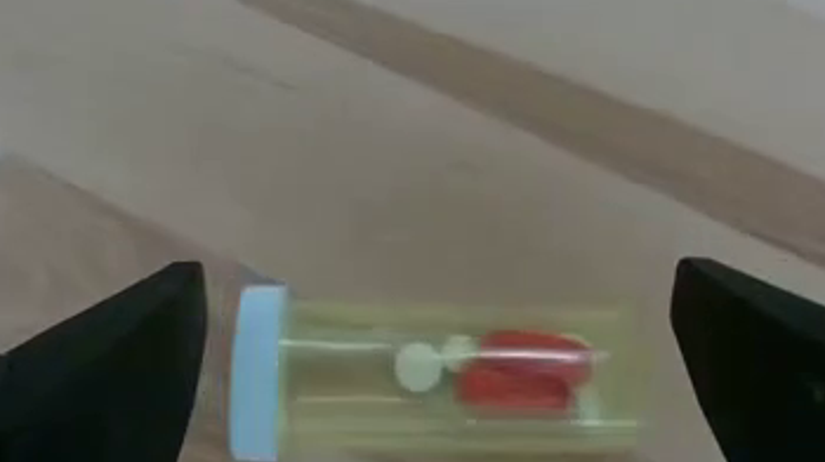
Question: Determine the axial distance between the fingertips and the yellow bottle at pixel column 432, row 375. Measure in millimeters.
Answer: 16 millimeters

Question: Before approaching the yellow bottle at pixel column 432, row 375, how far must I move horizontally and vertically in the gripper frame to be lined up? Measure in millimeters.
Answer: 1 millimeter to the left, 25 millimeters down

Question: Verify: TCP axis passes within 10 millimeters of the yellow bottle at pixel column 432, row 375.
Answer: nope

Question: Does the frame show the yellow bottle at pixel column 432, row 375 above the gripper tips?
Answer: nope

